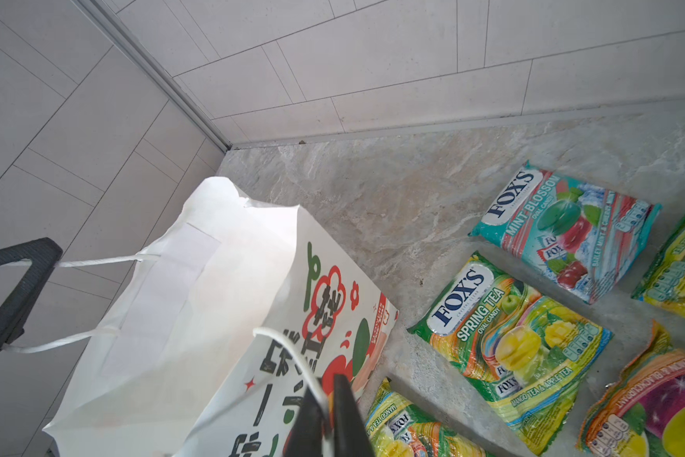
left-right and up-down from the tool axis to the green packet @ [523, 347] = right: 22.0 centimeters / down: 14.1 centimeters
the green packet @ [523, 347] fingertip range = 29.9 centimeters
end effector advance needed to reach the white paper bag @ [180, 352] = 11.8 centimeters
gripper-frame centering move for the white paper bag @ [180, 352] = left: 13.7 centimeters / down: 11.3 centimeters
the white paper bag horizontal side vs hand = left
